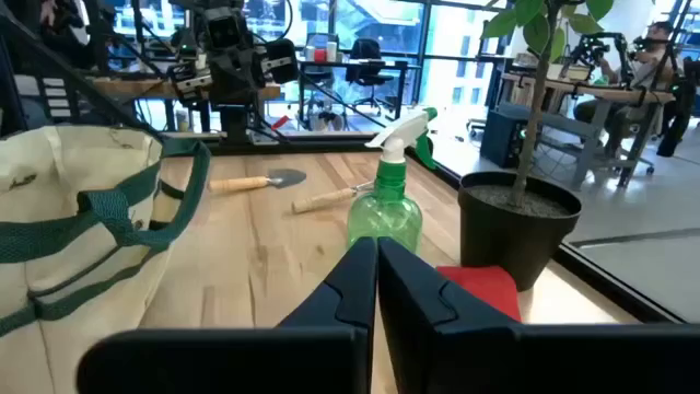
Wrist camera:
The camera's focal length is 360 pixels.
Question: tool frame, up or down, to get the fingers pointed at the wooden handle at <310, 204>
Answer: Down.

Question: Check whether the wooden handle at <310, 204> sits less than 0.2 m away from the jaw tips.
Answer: No.

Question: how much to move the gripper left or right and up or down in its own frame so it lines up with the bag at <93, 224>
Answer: Left: 0.143 m, down: 0.024 m.

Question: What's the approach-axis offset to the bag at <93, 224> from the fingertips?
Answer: 0.069 m.

